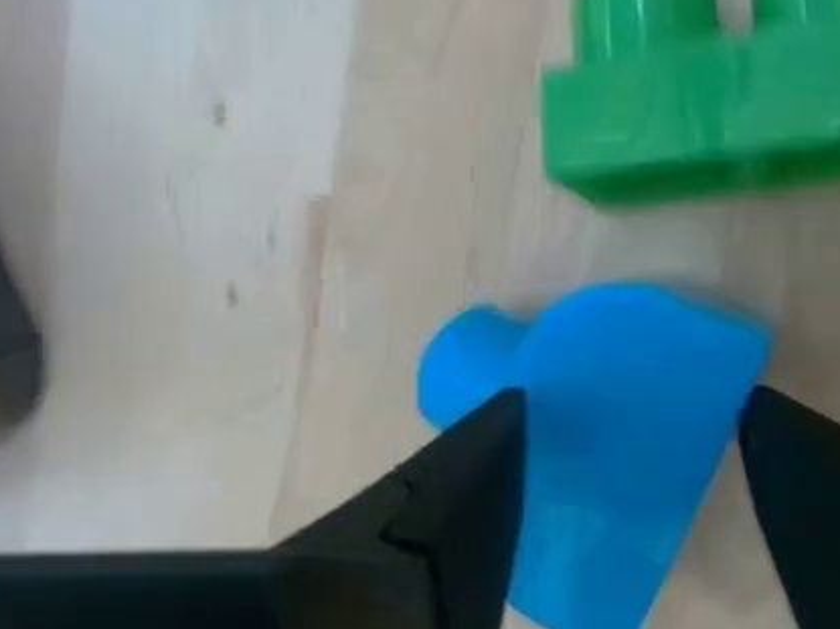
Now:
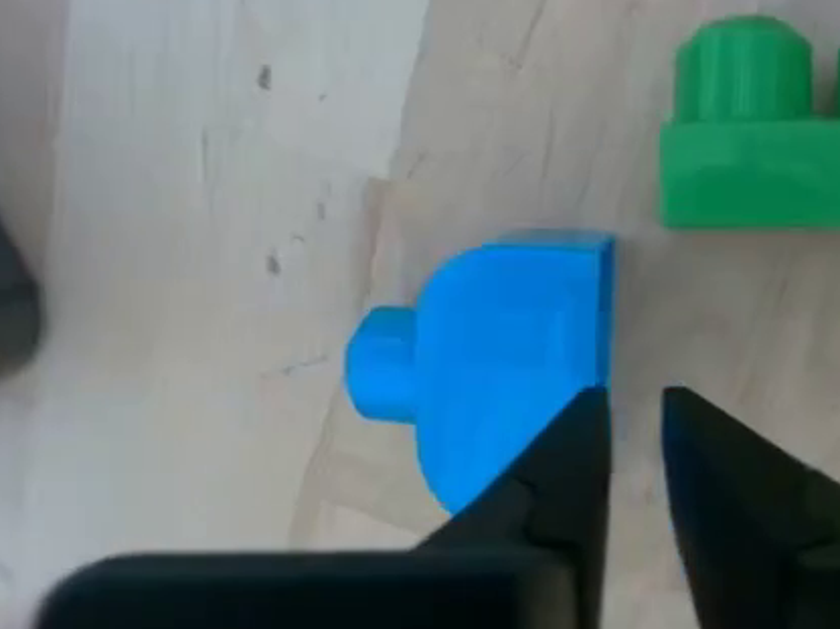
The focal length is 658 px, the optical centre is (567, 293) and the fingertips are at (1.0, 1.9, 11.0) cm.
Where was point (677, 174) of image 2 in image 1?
[571, 119]
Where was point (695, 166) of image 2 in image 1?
[592, 106]
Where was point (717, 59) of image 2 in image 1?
out of view
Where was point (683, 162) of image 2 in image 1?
[578, 105]
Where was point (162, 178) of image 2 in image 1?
[139, 221]
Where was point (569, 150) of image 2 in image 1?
[493, 152]
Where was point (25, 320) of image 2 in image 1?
[28, 367]
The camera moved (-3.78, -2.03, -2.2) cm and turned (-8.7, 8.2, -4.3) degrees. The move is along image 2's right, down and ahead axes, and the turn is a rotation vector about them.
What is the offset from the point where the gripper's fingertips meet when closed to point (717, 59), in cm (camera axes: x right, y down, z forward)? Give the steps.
Match in image 1: out of view, so can't triangulate
Estimated depth ~ 11.8 cm
Right of the camera = (x - centre x) * depth / focal length = (717 - 567) * 11.8 / 658 = 2.7 cm
Down from the camera = (y - centre y) * depth / focal length = (59 - 293) * 11.8 / 658 = -4.2 cm
Offset = (right, down, depth) - fingertips = (2.7, -4.2, 11.8) - (1.0, 1.9, 11.0) = (1.7, -6.1, 0.8) cm
Would closing now pinch that exact spot? no
